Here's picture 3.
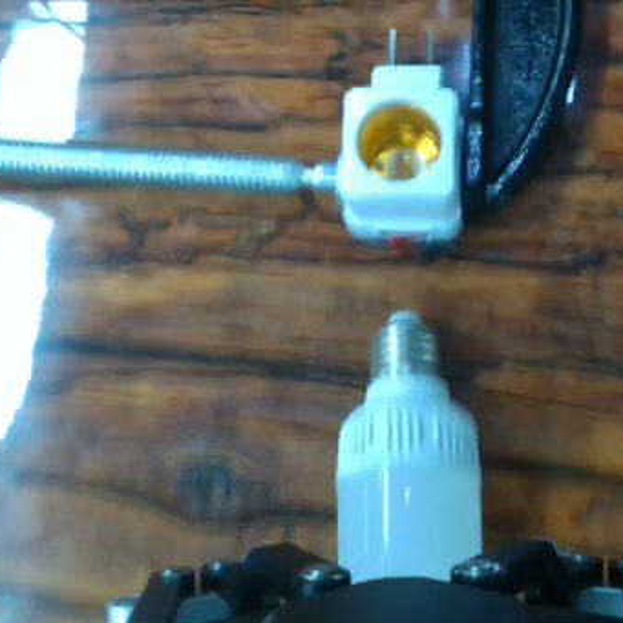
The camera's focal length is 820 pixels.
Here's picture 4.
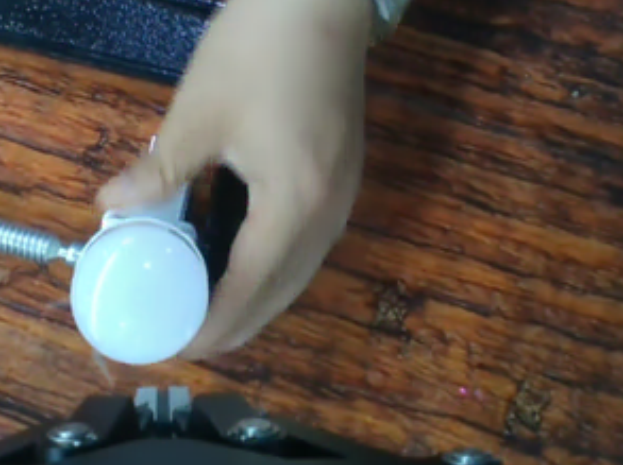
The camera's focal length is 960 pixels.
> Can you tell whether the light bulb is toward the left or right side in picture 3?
Right.
